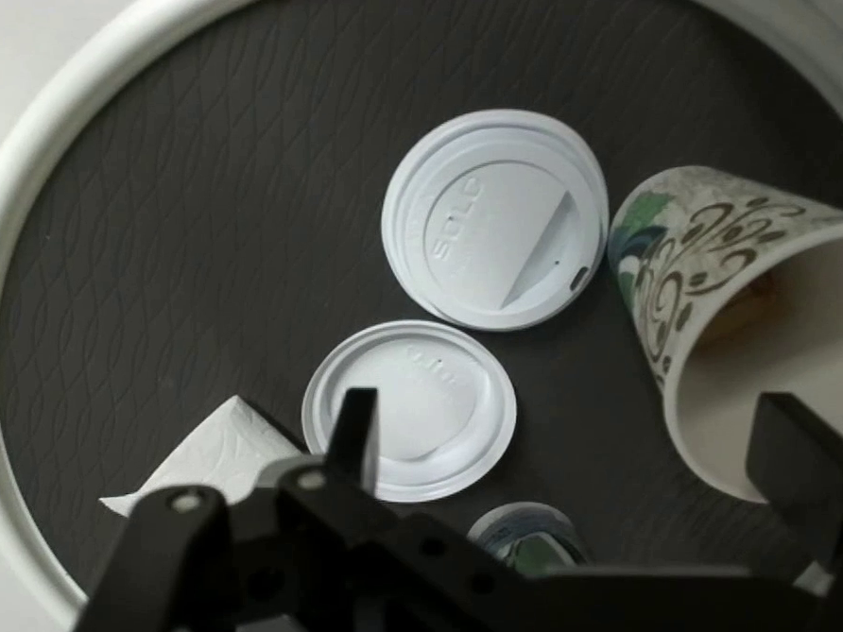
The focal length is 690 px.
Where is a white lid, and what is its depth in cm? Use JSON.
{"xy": [447, 400], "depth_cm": 31.4}
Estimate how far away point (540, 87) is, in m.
0.259
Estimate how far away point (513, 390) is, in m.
0.314
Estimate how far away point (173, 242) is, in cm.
27.9
